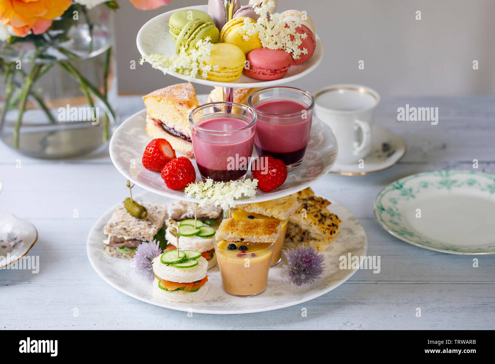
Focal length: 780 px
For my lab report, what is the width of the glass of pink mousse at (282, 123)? I'd put it at 0.051 m.
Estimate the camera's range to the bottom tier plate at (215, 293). The bottom tier plate at (215, 293) sits about 0.740 m away.
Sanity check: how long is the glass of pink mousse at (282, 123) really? Looks like 0.077 m.
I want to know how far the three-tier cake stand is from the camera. Somewhere near 0.684 m.
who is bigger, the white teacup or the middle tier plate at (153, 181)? The middle tier plate wins.
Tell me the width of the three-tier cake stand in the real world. Close to 0.293 m.
